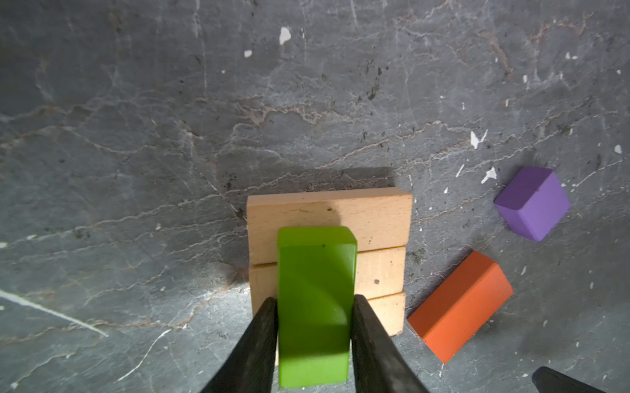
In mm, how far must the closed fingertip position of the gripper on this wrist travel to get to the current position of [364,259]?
32

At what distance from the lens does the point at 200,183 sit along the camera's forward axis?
0.308 ft

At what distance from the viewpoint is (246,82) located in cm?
9.0

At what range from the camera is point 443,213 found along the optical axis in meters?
0.129

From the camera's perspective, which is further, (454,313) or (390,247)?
(454,313)

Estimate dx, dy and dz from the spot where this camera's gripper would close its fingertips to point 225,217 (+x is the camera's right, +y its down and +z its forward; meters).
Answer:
(-0.040, -0.037, 0.005)

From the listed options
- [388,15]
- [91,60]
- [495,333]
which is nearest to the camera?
[91,60]

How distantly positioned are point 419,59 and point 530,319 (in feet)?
0.666

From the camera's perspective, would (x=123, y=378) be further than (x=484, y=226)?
No

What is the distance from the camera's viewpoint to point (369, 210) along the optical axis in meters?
0.099

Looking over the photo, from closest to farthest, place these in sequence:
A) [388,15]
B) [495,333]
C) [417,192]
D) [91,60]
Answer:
[91,60]
[388,15]
[417,192]
[495,333]

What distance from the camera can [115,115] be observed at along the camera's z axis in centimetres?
8.2

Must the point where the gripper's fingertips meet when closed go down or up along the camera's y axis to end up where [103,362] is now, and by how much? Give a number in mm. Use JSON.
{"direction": "down", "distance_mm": 24}

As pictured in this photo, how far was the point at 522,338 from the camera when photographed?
6.80 inches

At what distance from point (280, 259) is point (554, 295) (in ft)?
0.743

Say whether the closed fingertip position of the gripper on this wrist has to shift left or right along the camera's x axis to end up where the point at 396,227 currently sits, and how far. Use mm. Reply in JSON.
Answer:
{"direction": "right", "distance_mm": 39}

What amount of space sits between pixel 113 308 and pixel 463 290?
0.582ft

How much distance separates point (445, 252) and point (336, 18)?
133 millimetres

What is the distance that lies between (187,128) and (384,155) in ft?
0.293

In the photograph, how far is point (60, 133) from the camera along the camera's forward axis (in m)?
0.079

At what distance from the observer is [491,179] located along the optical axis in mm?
132

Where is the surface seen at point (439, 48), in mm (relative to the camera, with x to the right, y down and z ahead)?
(60, -62, 107)

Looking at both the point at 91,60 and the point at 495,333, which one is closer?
the point at 91,60

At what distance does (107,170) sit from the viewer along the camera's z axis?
0.279 feet

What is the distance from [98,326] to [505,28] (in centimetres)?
23.4

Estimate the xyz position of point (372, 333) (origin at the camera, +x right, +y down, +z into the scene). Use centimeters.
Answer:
(1.9, 4.5, 7.2)

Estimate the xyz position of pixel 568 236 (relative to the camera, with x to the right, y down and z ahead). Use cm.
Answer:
(18.5, 3.5, 16.1)
